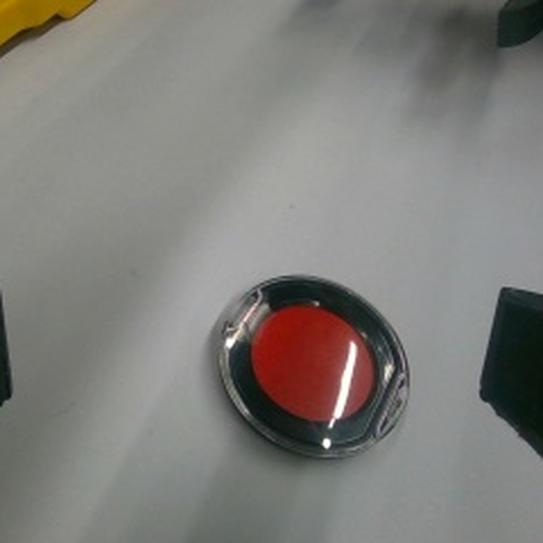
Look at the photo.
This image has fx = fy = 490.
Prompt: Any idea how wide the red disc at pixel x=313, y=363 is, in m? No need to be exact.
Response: about 0.04 metres

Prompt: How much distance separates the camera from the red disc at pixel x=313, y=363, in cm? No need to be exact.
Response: about 16 centimetres

